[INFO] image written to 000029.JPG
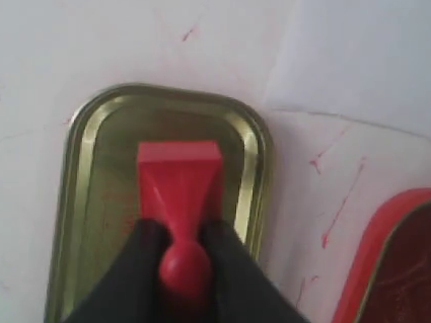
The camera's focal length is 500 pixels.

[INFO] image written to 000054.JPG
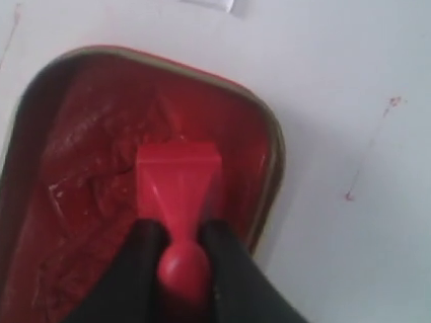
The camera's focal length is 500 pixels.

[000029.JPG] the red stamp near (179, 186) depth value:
0.115 metres.
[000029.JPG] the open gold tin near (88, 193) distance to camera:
0.206 metres.
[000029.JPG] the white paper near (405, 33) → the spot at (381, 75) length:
0.019 metres.
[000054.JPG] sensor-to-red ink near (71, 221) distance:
0.163 metres.
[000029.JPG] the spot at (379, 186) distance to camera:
0.217 metres.
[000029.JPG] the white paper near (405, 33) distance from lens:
0.209 metres.
